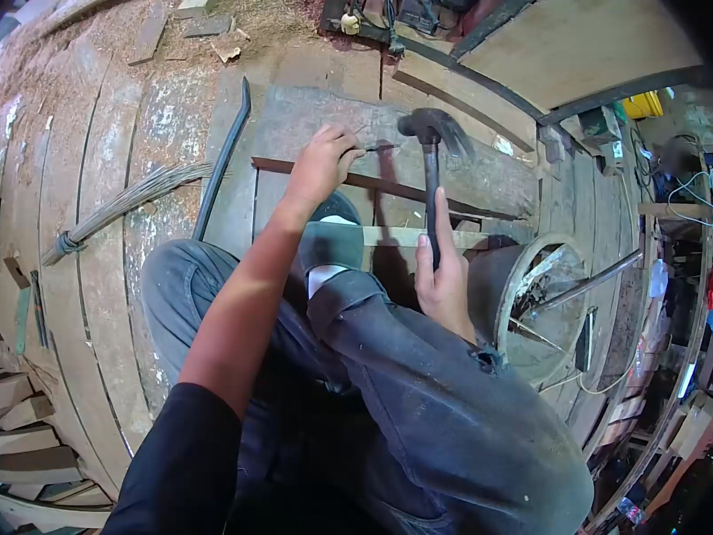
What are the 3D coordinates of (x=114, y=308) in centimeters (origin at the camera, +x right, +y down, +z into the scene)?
(-50.8, 8.4, 40.7)

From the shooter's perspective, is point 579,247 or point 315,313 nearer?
point 315,313

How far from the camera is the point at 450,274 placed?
0.993ft

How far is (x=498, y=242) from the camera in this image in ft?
1.889

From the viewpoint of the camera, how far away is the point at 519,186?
0.482 m

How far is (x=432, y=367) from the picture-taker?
9.00 inches

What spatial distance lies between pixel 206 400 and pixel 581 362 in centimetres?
106.4

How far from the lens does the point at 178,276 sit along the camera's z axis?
30.5 centimetres

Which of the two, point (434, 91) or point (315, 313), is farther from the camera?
point (434, 91)

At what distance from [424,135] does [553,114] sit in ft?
1.781

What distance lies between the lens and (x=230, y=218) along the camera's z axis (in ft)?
1.469

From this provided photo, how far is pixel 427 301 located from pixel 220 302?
0.748ft

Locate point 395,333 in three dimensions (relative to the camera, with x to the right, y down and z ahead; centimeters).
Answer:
(4.1, 6.8, 27.6)

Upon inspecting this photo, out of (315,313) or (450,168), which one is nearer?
(315,313)

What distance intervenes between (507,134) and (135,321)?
0.939 metres

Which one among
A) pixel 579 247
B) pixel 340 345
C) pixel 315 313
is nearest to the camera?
pixel 340 345

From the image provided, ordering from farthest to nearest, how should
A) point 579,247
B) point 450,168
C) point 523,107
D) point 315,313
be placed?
point 579,247, point 523,107, point 450,168, point 315,313

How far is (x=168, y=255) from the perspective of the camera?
307 mm

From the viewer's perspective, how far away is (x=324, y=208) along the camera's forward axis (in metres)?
0.432

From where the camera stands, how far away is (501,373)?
190mm

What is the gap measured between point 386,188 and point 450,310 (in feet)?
0.832

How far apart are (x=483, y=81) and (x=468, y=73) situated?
41mm

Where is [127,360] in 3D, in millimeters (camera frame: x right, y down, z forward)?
(-507, 206, 425)
